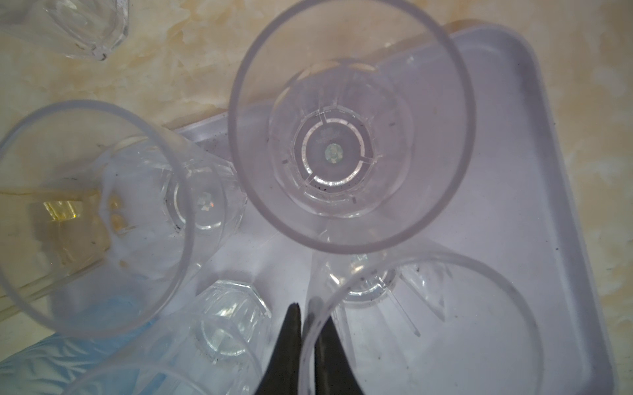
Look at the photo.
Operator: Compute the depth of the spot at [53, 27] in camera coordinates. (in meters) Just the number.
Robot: 0.175
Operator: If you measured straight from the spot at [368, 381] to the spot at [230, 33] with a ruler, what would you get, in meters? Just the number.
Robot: 0.248
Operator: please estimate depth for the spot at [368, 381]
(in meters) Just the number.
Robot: 0.143
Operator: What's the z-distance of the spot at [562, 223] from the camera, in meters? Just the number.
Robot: 0.154
